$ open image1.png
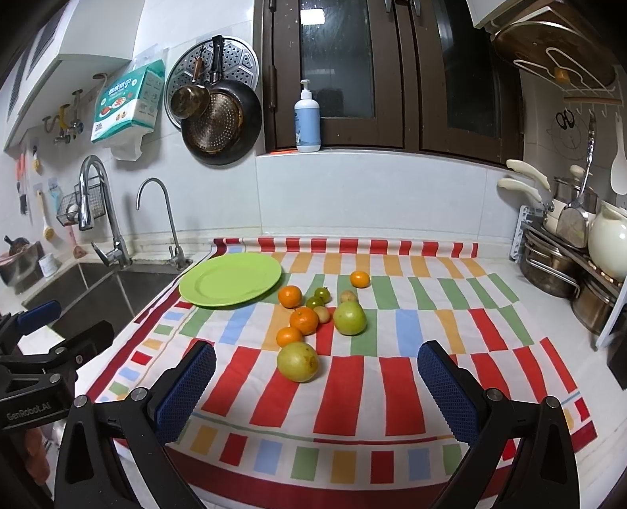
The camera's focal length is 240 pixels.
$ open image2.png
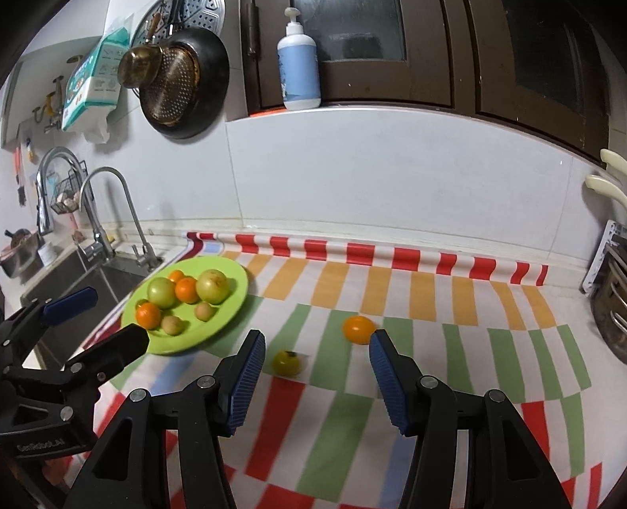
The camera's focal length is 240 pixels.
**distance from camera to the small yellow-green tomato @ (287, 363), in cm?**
22.5 centimeters

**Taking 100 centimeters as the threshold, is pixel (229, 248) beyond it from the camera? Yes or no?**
no

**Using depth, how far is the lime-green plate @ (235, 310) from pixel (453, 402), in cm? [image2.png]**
28.5 centimeters

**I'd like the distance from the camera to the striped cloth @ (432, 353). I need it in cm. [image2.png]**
23.8 centimeters

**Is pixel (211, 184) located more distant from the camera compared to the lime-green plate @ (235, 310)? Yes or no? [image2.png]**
yes

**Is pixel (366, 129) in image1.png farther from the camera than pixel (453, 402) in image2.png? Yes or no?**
yes

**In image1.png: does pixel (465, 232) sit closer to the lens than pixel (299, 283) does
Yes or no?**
no

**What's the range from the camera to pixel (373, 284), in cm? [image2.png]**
35.4 centimeters

